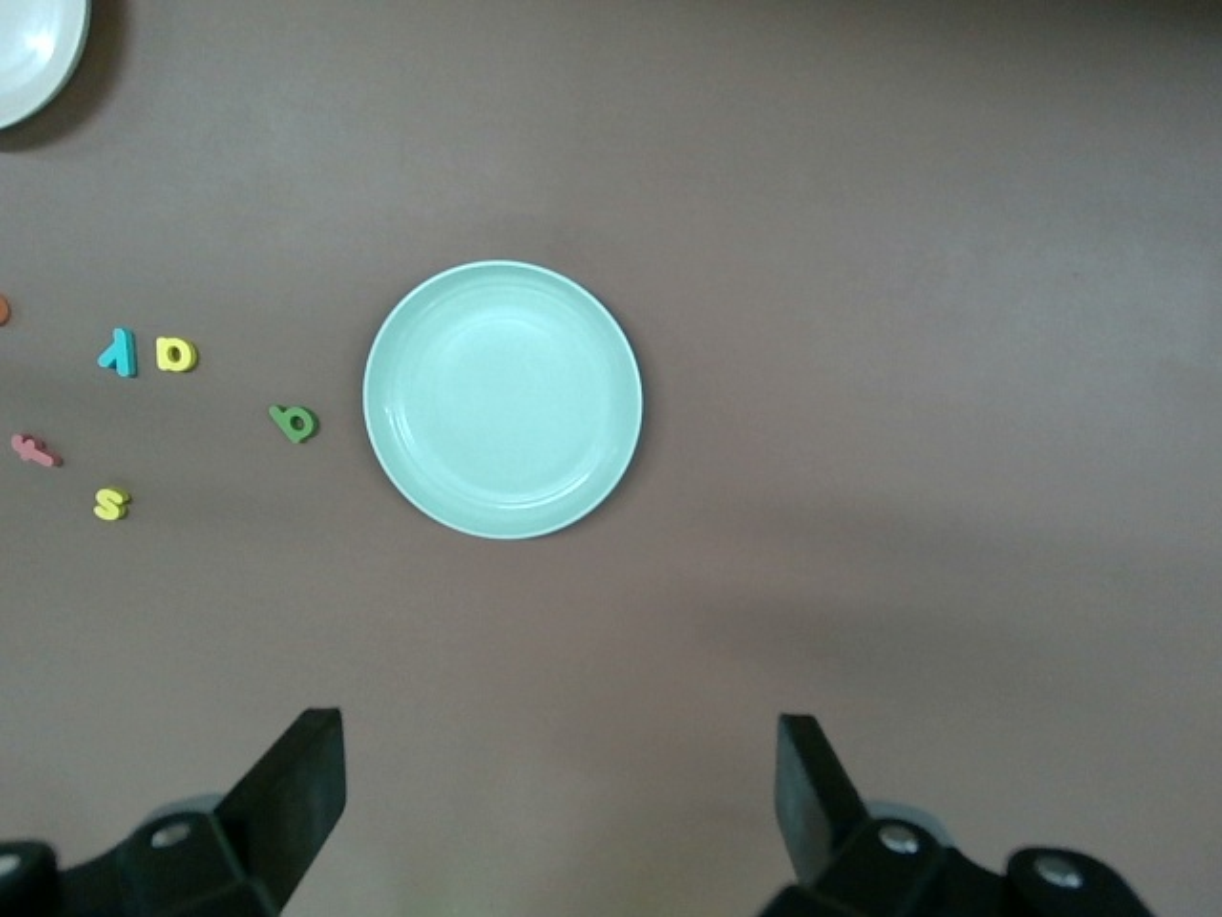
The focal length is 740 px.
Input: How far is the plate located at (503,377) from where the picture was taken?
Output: I'd say 0.543 m.
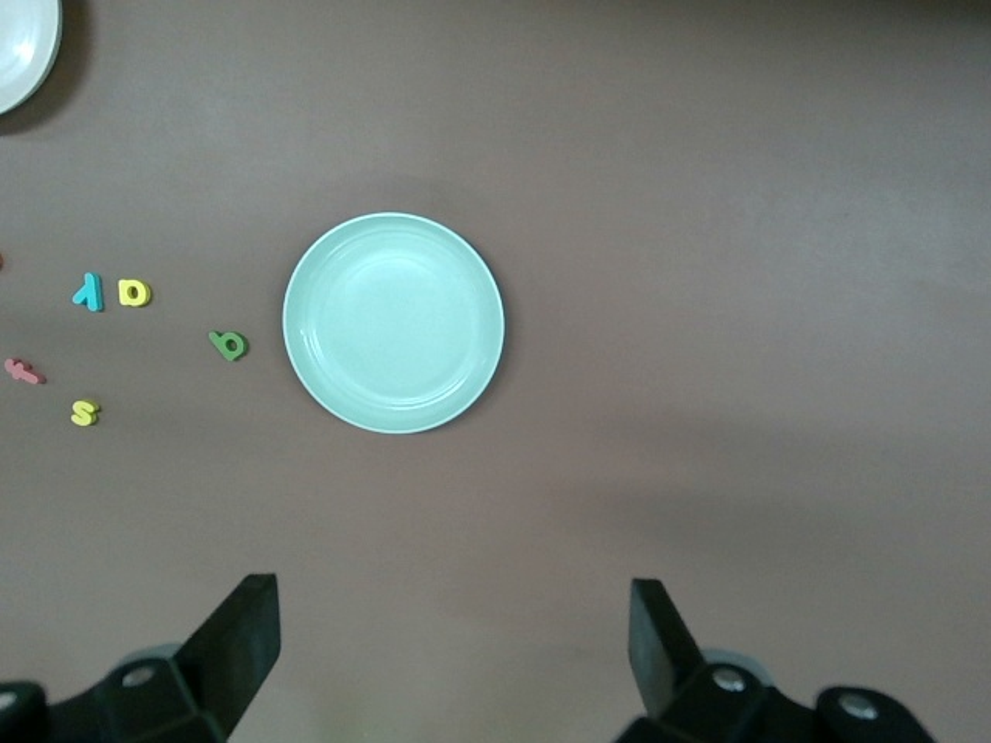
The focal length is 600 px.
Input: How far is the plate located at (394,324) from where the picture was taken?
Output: I'd say 0.558 m.
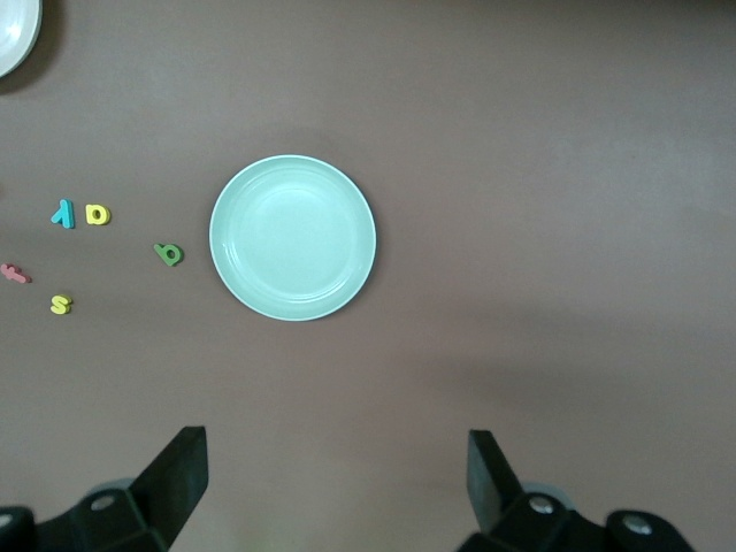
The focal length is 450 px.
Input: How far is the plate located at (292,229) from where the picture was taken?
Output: I'd say 0.548 m.
